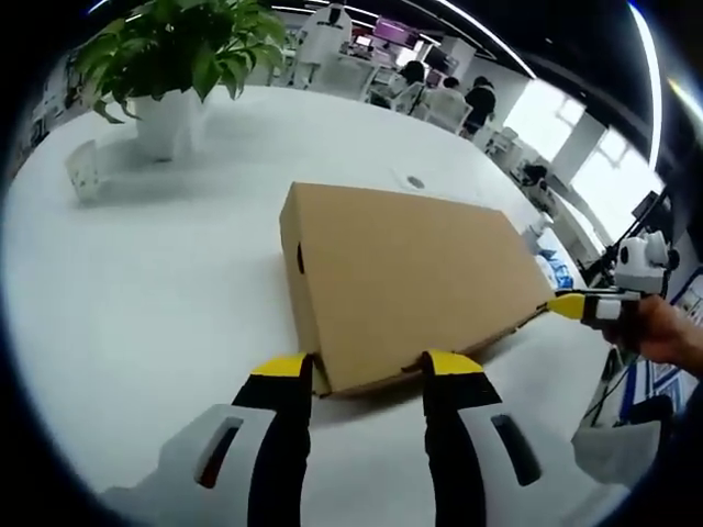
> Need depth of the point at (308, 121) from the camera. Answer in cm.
It's 49.1 centimeters away.
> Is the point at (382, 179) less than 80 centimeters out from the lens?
Yes
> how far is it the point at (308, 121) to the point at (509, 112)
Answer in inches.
approx 232.1 inches
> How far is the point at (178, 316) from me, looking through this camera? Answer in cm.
It's roughly 16.2 centimeters from the lens.
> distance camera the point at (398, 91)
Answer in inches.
86.8 inches, roughly.
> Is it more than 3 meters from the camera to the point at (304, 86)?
No
